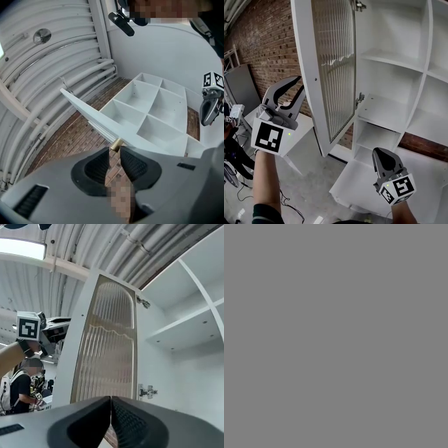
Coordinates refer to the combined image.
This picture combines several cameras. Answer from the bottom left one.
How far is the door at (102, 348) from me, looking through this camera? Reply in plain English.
The depth of the door at (102, 348) is 12.1 inches.

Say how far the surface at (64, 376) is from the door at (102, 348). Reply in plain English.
The direct distance between the surface at (64, 376) and the door at (102, 348) works out to 5.5 inches.

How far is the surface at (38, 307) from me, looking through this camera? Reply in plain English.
In this image, the depth of the surface at (38, 307) is roughly 83.2 inches.

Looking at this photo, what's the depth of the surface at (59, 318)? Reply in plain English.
Measured from the camera, the surface at (59, 318) is 12.2 inches away.

